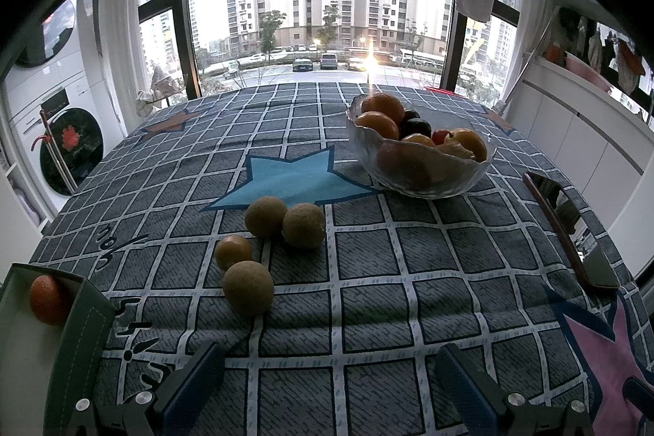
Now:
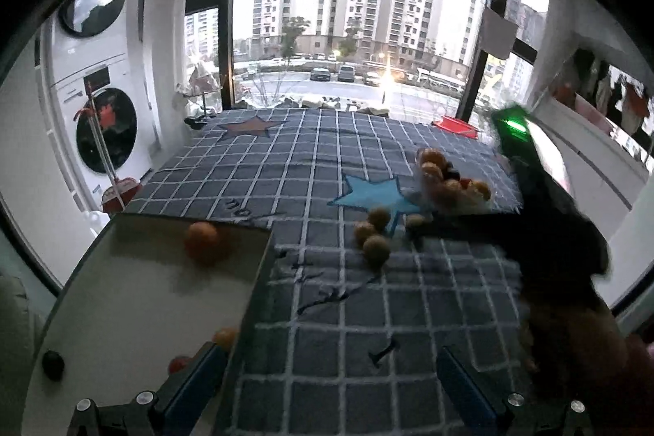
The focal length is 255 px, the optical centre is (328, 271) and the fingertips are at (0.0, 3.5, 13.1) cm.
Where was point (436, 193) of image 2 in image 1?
[383, 156]
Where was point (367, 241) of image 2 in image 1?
[227, 273]
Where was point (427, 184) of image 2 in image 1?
[366, 145]
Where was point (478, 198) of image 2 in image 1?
[464, 158]
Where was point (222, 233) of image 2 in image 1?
[59, 286]
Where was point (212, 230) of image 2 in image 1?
[49, 284]
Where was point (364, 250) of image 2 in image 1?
[224, 290]
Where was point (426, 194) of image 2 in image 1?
[369, 163]
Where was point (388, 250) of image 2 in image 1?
[263, 287]
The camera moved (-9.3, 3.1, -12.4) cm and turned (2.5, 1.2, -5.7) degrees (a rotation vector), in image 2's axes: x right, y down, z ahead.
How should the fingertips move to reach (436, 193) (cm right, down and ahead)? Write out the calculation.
In image 1: (383, 156)
Lens distortion: too large to triangulate
Estimated depth ≈ 28.8 cm
Right of the camera ≈ 13.4 cm
Down from the camera ≈ -9.8 cm
From the fingertips = (right, down, depth) - fingertips = (13.4, -9.8, 28.8) - (0.0, 3.5, 13.1) = (13.4, -13.3, 15.7) cm
Between the fingers? no
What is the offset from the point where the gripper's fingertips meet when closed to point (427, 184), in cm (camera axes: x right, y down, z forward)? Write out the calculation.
In image 1: (366, 145)
Lens distortion: too large to triangulate
Estimated depth ≈ 29.1 cm
Right of the camera ≈ 12.5 cm
Down from the camera ≈ -11.0 cm
From the fingertips = (right, down, depth) - fingertips = (12.5, -11.0, 29.1) - (0.0, 3.5, 13.1) = (12.5, -14.5, 16.0) cm
Between the fingers? no
